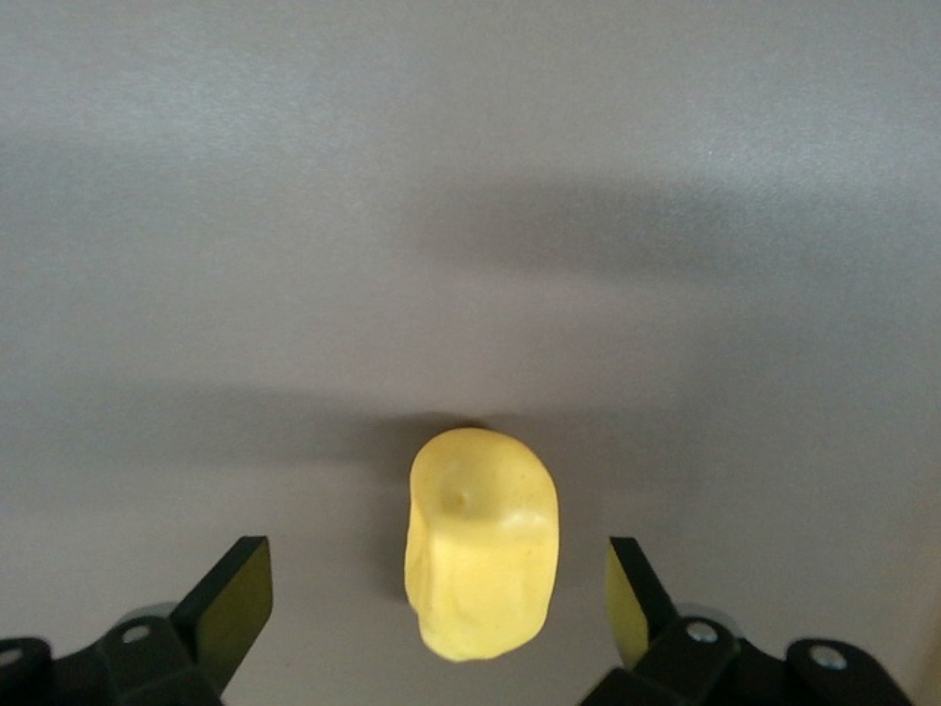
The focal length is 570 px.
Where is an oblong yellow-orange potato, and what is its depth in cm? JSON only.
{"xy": [481, 552], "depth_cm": 19.3}
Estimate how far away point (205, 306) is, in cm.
21.4
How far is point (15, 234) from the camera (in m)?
0.204
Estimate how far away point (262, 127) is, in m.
0.195
